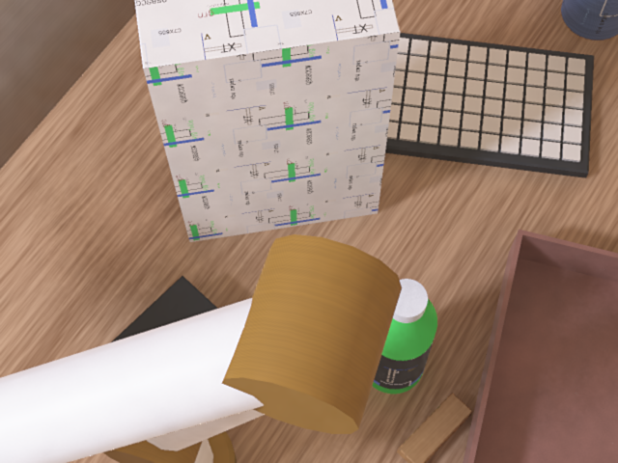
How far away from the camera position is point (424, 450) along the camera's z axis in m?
0.91

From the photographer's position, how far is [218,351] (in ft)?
1.54

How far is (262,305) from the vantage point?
1.530 feet

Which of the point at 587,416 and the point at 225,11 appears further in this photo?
the point at 587,416

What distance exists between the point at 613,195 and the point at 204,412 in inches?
25.17

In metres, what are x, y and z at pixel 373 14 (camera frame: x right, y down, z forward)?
(0.044, -0.148, 0.743)

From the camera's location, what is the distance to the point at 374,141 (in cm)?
87.8

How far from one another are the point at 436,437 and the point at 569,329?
15.7 cm

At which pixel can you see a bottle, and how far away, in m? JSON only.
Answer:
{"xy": [407, 340], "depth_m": 0.826}

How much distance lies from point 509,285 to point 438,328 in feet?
0.26

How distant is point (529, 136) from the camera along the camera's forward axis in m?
1.02

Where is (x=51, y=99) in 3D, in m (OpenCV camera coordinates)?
(-0.286, -0.147, 1.214)

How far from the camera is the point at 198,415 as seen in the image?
0.48 metres

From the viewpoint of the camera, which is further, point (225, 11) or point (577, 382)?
point (577, 382)

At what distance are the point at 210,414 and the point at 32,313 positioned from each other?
1.739ft

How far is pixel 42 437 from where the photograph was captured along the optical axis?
0.49 meters

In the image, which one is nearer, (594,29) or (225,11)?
(225,11)

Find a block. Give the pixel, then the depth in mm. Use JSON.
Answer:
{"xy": [435, 430], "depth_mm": 912}

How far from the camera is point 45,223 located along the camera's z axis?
1.01m
